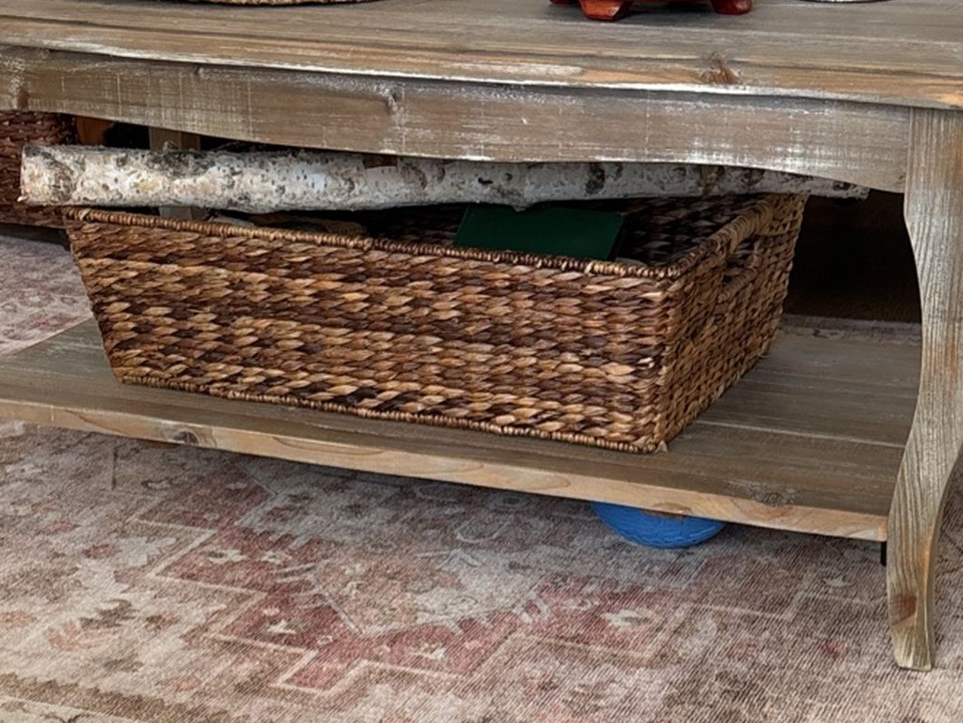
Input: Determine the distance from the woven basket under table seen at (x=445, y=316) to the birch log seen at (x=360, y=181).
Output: 19 cm
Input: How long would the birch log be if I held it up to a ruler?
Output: 80 cm
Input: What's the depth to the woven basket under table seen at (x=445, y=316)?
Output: 282 cm
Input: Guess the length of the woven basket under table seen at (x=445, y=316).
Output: 66 cm
